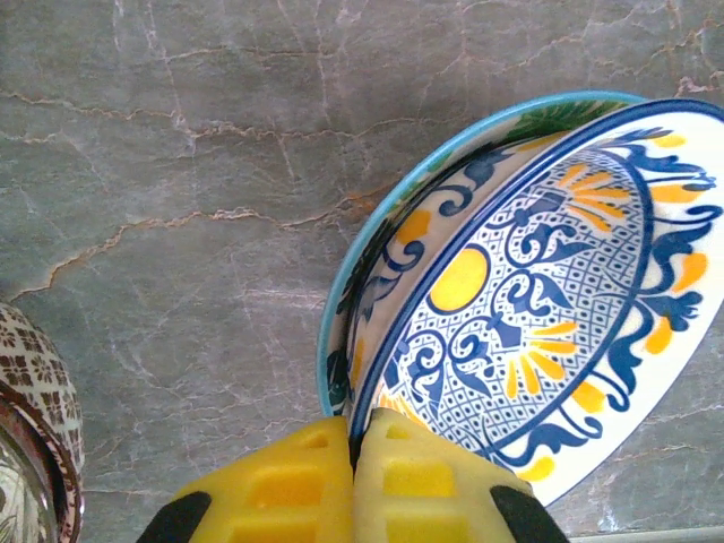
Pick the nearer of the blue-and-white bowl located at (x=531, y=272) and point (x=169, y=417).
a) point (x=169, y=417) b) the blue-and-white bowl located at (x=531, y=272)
b)
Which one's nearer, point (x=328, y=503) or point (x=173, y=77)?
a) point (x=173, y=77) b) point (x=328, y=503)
b)
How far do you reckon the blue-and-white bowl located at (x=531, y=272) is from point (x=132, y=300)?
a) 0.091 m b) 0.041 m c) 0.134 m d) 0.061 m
c)
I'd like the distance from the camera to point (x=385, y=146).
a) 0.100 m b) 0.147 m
b)
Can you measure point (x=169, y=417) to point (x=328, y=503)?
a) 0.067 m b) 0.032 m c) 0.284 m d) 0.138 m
d)
